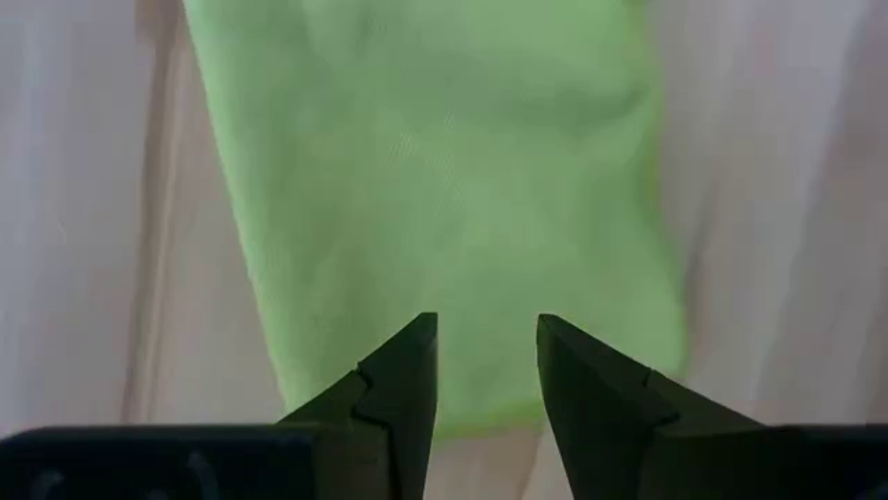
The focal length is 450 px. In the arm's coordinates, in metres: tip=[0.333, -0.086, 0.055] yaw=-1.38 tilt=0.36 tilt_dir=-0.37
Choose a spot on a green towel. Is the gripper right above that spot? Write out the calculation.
Green towel: pixel (436, 124)
Where the gripper would land: (450, 303)
Gap right in the picture ≈ -0.006 m
Gap up in the picture ≈ 0.060 m
Picture right, in the arm's axes = (cos(yaw), sin(yaw)) = (cos(-1.38), sin(-1.38)) = (0.190, -0.982)
Picture up, in the arm's axes = (-sin(yaw), cos(yaw)) = (0.982, 0.190)
Move = gap right × picture right + gap up × picture up = -0.006 × (0.190, -0.982) + 0.060 × (0.982, 0.190) = (0.058, 0.017) m
New position = tip + move = (0.333, -0.086) + (0.058, 0.017) = (0.391, -0.069) m
Length of the move = √(0.058² + 0.017²) = 0.060 m
Lined up (within 0.02 m)? 0.060 ≥ 0.02, so no
